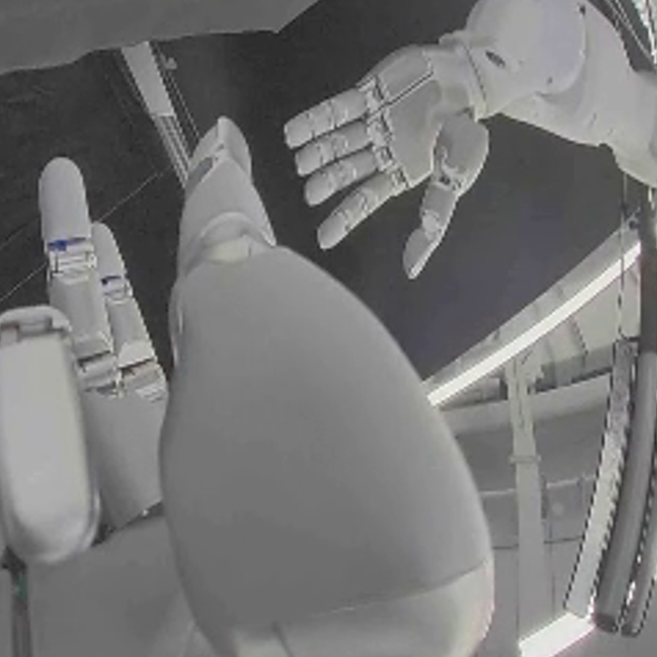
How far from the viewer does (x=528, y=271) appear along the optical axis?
1.281m

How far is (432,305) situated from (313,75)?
68.9 centimetres

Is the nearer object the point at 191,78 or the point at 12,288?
the point at 12,288

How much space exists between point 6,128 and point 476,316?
140.2 centimetres

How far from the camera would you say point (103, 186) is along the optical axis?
0.619 m

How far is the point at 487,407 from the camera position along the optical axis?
10.954ft

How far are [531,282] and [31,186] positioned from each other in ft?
4.937

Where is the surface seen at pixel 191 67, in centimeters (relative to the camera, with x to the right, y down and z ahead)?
(-34.1, -56.6, 85.3)

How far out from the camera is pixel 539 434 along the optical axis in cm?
298.4

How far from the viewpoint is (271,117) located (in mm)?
952

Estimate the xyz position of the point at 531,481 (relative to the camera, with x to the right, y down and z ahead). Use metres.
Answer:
(1.442, 0.841, 2.424)

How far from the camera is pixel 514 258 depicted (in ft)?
4.090

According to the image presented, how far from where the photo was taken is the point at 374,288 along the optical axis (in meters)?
1.194

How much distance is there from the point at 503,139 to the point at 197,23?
1001mm

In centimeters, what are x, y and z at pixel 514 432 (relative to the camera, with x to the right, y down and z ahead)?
(143.2, 62.5, 271.8)

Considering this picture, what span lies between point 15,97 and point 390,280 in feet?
3.532

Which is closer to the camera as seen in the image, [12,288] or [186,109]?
[12,288]

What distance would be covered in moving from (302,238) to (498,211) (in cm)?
64.7

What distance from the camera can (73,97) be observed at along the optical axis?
56.2cm

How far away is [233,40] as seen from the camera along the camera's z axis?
85.0cm
